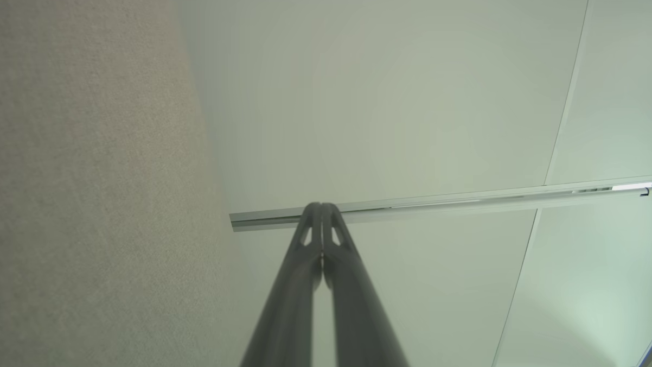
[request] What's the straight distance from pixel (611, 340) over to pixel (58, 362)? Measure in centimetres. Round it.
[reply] Around 175cm, point to point.
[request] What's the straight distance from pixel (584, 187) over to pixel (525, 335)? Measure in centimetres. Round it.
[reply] Around 71cm, point to point.
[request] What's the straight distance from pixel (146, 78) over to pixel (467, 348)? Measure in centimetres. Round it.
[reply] Around 142cm, point to point.
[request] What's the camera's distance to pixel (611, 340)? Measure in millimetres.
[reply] About 1039mm from the camera.
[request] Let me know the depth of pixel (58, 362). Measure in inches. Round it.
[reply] 5in.
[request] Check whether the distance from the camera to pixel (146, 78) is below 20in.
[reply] Yes
